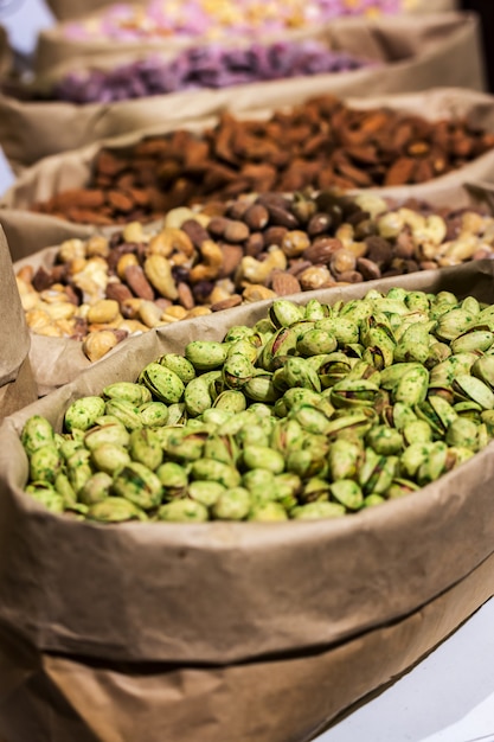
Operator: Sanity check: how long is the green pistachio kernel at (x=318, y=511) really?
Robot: Around 1.9 centimetres, longest side.
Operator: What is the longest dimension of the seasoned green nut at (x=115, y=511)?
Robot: It measures roughly 2.0 centimetres.
